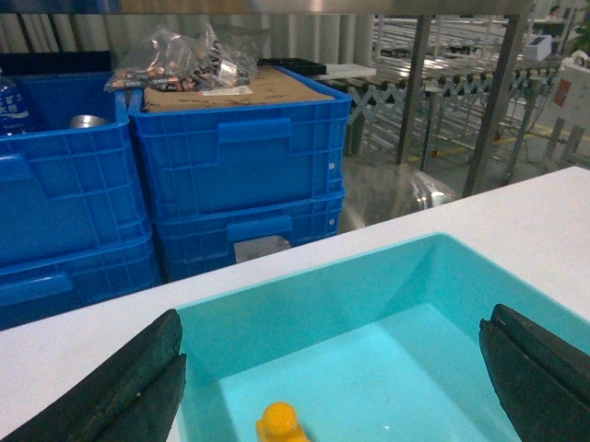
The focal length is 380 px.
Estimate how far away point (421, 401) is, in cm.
34.7
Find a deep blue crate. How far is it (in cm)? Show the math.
Location: (244, 157)
Endpoints: (144, 157), (344, 127)
Size in the image = √((344 − 144)² + (157 − 127)²) = 202 px
Actual size ≈ 29.9 cm
Depth = focal length × actual size / size in the image = 380 × 29.9 / 202 = 56.2 cm
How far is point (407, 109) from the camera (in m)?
1.442
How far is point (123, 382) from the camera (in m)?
0.073
